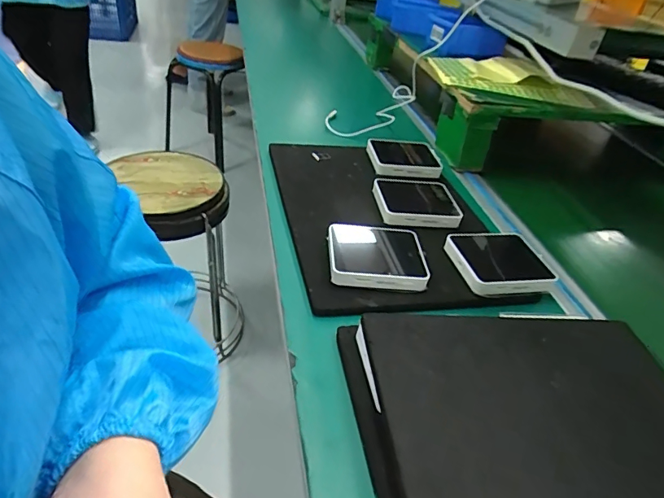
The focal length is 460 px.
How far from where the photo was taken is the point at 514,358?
36.3cm

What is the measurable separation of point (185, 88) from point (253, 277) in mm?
1263

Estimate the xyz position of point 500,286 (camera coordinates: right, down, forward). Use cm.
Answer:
(17.0, 3.7, 46.9)

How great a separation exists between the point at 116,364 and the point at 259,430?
3.075 feet

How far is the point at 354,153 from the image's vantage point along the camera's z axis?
2.345ft

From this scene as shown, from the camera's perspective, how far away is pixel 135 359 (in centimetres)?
26.3

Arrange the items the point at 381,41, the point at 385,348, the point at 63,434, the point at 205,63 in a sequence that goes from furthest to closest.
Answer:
1. the point at 205,63
2. the point at 381,41
3. the point at 385,348
4. the point at 63,434

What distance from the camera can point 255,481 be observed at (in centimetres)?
104.6

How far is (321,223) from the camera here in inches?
21.09

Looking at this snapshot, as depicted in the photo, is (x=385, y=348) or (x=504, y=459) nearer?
(x=504, y=459)

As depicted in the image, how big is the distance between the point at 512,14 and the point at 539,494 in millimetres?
746

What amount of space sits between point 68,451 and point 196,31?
8.099 feet

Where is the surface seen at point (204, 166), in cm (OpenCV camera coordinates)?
(-31.1, -20.2, 113.2)

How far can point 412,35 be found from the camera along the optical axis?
0.96m

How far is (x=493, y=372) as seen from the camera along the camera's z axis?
350mm

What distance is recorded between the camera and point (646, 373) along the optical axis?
0.37 m

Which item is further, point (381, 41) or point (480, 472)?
point (381, 41)

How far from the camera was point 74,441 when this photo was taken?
240 mm

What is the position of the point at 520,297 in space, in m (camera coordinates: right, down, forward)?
(0.198, 0.051, 0.487)

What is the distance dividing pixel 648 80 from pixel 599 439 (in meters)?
0.75

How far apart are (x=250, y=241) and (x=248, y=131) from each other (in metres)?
0.68

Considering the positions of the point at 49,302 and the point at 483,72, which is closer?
the point at 49,302

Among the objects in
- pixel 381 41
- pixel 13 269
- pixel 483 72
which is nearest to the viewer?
pixel 13 269
